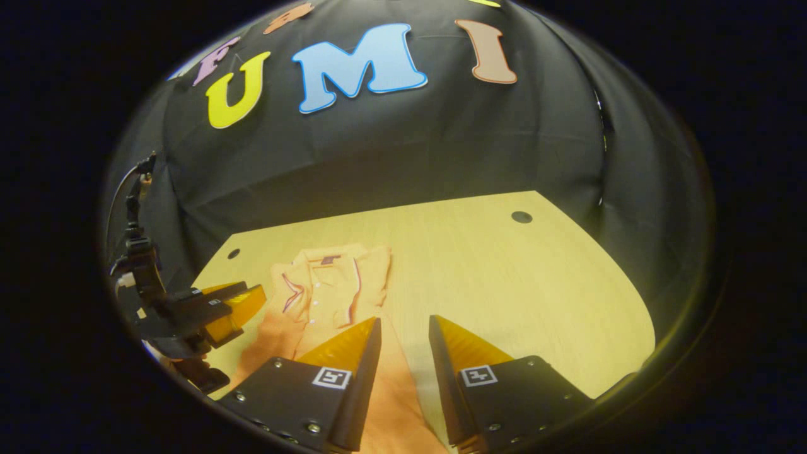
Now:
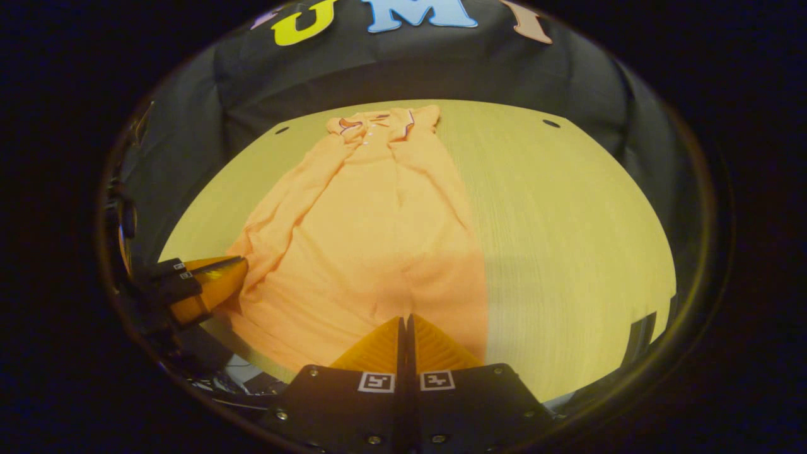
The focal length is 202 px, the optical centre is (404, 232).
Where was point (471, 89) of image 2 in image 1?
[428, 186]
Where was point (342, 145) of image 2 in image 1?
[290, 324]
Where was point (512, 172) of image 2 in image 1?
hidden
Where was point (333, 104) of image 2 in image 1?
[281, 218]
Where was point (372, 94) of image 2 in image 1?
[319, 207]
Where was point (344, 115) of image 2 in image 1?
[292, 245]
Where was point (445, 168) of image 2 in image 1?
[401, 381]
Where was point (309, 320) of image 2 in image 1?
out of view
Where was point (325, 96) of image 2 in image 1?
[271, 207]
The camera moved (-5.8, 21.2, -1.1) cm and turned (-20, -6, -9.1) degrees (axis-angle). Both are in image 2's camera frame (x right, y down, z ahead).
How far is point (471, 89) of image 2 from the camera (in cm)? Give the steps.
Same point in image 1: (428, 186)
Lens distortion: too large to triangulate
Estimated depth ≈ 45.5 cm
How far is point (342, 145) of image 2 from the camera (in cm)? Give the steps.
Same point in image 1: (290, 324)
Lens distortion: too large to triangulate
Estimated depth ≈ 30.8 cm
